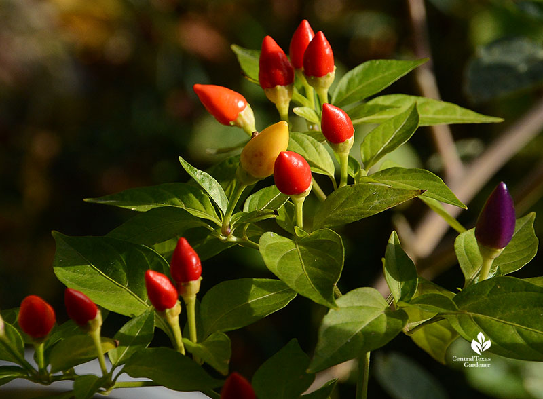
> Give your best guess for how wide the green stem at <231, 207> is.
Approx. 0.2 centimetres
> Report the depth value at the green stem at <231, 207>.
Approx. 25.7 centimetres
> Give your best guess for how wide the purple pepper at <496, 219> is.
Approx. 1.0 centimetres
